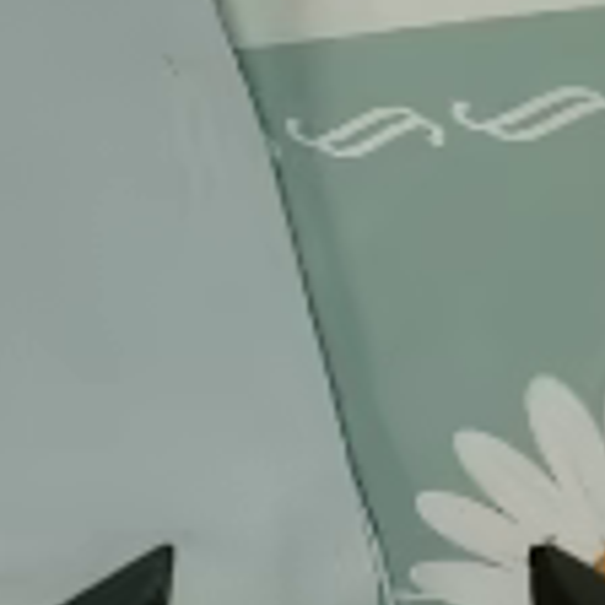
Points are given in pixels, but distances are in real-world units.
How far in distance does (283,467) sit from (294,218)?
2.54 inches

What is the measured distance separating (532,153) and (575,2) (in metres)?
0.03

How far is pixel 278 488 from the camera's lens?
29.9 cm

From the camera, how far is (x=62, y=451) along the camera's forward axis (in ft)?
1.04

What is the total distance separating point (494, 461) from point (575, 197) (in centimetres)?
6.6

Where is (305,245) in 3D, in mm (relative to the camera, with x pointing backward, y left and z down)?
(-268, -1, -12)

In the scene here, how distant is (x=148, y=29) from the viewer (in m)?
0.26

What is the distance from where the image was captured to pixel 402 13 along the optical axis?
0.24m

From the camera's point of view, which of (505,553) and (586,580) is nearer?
(586,580)

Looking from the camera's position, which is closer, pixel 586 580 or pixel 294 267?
pixel 586 580

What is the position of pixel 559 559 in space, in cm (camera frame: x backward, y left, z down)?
(-18.6, -3.9, 3.9)

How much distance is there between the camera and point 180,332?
0.29 metres

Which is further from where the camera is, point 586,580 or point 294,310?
point 294,310

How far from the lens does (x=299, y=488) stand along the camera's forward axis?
297 mm

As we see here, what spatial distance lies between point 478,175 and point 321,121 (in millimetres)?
34

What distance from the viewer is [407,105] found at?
247mm

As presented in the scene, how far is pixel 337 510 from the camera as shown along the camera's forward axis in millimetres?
296

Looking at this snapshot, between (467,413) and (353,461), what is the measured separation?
32 mm

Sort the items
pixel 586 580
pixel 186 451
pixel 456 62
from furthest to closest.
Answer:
pixel 186 451 → pixel 456 62 → pixel 586 580

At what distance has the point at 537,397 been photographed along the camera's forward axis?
26.6 cm

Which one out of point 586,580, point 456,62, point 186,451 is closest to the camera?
point 586,580

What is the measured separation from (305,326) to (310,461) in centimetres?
3.6

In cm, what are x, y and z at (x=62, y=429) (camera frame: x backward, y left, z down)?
(-31.3, 6.0, 3.2)
